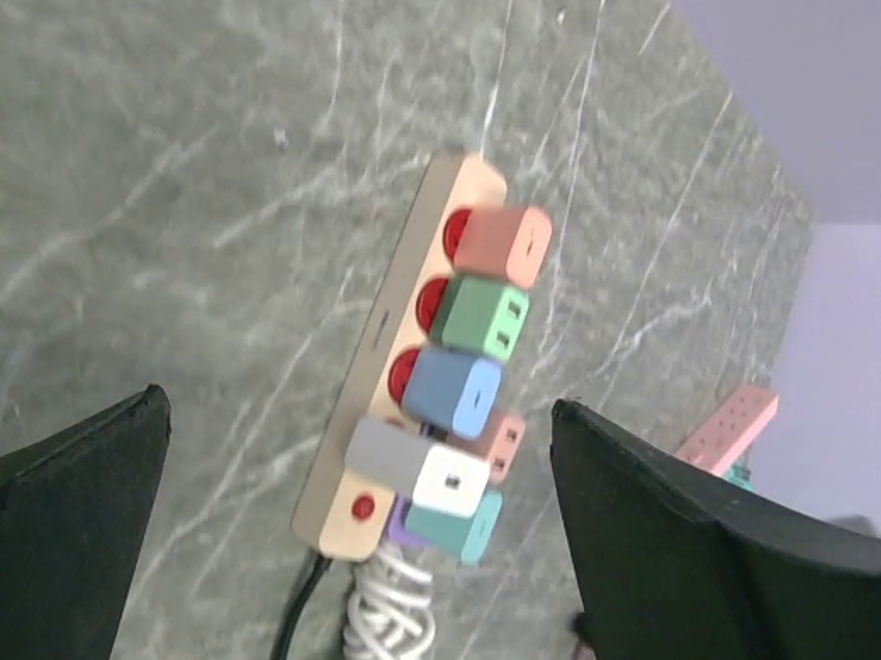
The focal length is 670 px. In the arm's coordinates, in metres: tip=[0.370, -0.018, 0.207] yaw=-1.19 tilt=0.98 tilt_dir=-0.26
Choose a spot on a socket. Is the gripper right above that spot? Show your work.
Socket: pixel (343, 509)
Where the gripper would land: (84, 319)
Offset right in the image ~ 0.125 m
Offset up in the image ~ -0.115 m
Image right, in the arm's axes = (cos(yaw), sin(yaw)) = (cos(-1.19), sin(-1.19)) = (0.372, -0.928)
Image up, in the arm's axes = (-sin(yaw), cos(yaw)) = (0.928, 0.372)
Move = offset right * image right + offset up * image up = 0.125 * (0.372, -0.928) + (-0.115) * (0.928, 0.372) = (-0.060, -0.159) m
New position = tip + move = (0.370, -0.018) + (-0.060, -0.159) = (0.310, -0.177) m
Length of the move = sqrt((-0.060)**2 + (-0.159)**2) = 0.170 m
Lined up (within 0.02 m)? 0.170 >= 0.02, so no
